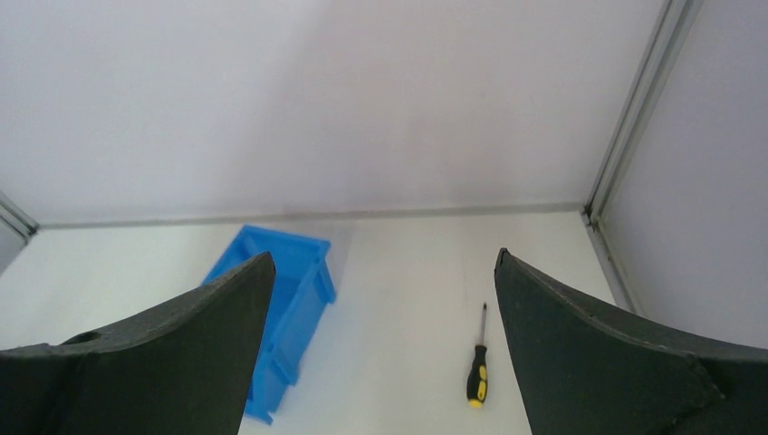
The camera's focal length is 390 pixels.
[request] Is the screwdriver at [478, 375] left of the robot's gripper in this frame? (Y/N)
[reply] N.
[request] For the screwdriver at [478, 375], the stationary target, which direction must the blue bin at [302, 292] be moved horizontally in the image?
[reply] Right.
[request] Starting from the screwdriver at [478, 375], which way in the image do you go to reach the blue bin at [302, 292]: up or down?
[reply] Up.
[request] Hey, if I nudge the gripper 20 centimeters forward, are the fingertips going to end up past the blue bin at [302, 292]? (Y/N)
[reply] Y.
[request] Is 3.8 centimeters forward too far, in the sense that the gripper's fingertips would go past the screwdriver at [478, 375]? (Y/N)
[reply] N.
